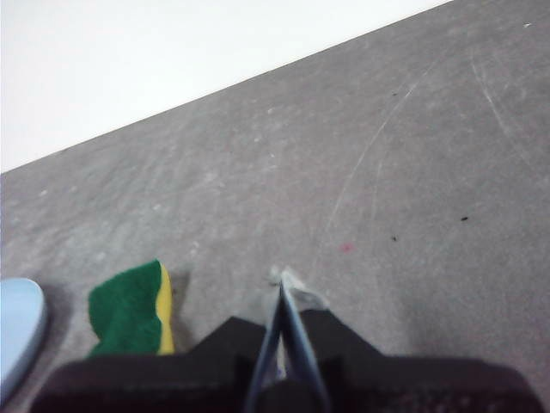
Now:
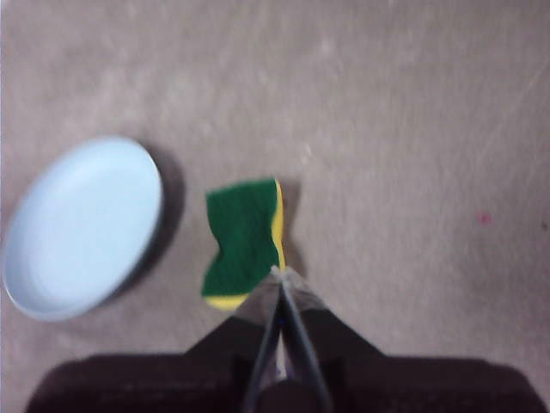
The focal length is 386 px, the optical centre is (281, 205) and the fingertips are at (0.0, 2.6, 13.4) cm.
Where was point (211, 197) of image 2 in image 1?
[93, 292]
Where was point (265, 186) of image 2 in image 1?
[148, 267]
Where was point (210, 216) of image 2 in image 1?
[91, 311]
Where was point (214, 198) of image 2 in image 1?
[96, 291]
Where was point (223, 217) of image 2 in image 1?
[104, 304]
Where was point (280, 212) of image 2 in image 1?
[166, 290]
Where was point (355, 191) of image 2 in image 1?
[239, 262]
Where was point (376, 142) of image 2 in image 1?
[254, 223]
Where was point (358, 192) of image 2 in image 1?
[242, 261]
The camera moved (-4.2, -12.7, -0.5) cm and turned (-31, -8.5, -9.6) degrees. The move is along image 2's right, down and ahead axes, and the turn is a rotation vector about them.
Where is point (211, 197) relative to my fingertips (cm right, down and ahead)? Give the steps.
In image 1: (93, 292)
Lens distortion: small
With the camera's turn undone = (93, 292) rotated by (31, 8.5, 9.6) degrees = (160, 51)
Parallax in y = 51 - 197 = -146 px
Pixels from centre = 51 - 205 = -154 px
Depth = (focal length × move down - pixels from centre × move ahead) / parallax = (386 × (-12.7) - (-154) × (-0.5)) / (-146) = (-4902.2 - 77) / (-146) = -4979.2 / (-146) = 34.1 cm
Right of the camera = (x - centre x) × depth / focal length = (211 - 281) × 34.1 / 386 = -6.2 cm
Down from the camera = (y - centre y) × depth / focal length = (197 - 205) × 34.1 / 386 = -0.7 cm
Offset = (right, down, depth) - fingertips = (-6.2, -0.7, 34.1) - (0.0, 2.6, 13.4) = (-6.2, -3.3, 20.7) cm
If I closed now, would that point be between the fingertips? no
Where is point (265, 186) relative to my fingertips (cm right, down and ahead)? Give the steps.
In image 1: (148, 267)
Lens distortion: small
With the camera's turn undone = (148, 267) rotated by (31, 8.5, 9.6) degrees = (212, 32)
Parallax in y = 32 - 186 = -154 px
Pixels from centre = 32 - 205 = -173 px
Depth = (focal length × move down - pixels from centre × move ahead) / parallax = (386 × (-12.7) - (-173) × (-0.5)) / (-154) = (-4902.2 - 86.5) / (-154) = -4988.7 / (-154) = 32.4 cm
Right of the camera = (x - centre x) × depth / focal length = (265 - 281) × 32.4 / 386 = -1.3 cm
Down from the camera = (y - centre y) × depth / focal length = (186 - 205) × 32.4 / 386 = -1.6 cm
Offset = (right, down, depth) - fingertips = (-1.3, -1.6, 32.4) - (0.0, 2.6, 13.4) = (-1.3, -4.2, 19.0) cm
If I closed now, would that point be between the fingertips? no
